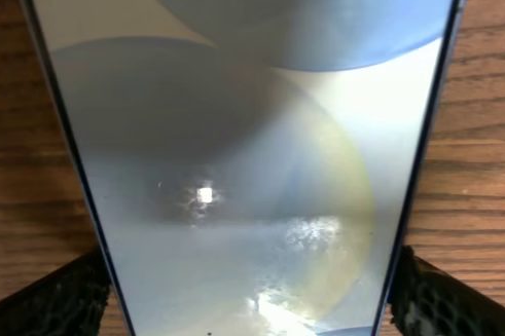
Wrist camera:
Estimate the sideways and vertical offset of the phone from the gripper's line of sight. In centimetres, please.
left: 0.1 centimeters, up: 5.7 centimeters
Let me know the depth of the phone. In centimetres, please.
about 6.2 centimeters
